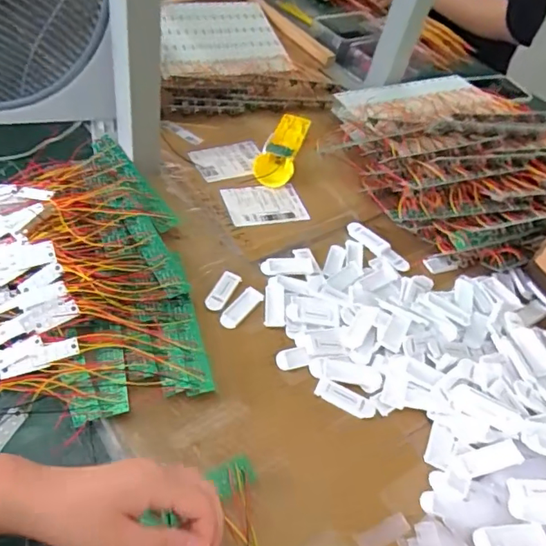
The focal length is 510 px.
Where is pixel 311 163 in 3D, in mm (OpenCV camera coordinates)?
(50, -148, 713)

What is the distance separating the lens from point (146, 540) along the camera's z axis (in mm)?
312

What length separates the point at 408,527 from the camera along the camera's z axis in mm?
431

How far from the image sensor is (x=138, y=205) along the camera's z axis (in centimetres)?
58.6

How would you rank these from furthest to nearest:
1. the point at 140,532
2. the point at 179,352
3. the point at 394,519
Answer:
the point at 179,352
the point at 394,519
the point at 140,532

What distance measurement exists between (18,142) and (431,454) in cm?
62.1

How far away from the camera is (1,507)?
0.30 metres

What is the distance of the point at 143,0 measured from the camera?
3.443 ft

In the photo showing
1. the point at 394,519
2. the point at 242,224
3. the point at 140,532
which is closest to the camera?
the point at 140,532

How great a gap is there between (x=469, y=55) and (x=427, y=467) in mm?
934

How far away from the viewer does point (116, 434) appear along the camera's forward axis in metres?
0.45

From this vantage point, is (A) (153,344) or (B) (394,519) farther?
(A) (153,344)

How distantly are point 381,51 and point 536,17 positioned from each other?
561 mm

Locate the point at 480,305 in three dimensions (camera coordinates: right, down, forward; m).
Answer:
(0.231, 0.038, 0.604)

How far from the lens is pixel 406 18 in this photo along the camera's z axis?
0.77 meters

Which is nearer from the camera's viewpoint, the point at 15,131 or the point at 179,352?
the point at 179,352

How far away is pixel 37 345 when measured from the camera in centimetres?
46.8

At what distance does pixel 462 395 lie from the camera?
0.51 meters

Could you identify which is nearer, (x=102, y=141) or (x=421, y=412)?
(x=421, y=412)

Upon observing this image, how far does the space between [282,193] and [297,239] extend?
8.5 centimetres

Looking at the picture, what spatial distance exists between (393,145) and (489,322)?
26.8cm

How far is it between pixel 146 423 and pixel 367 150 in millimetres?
467

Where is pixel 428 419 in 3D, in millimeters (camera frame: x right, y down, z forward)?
(147, 141, 504)
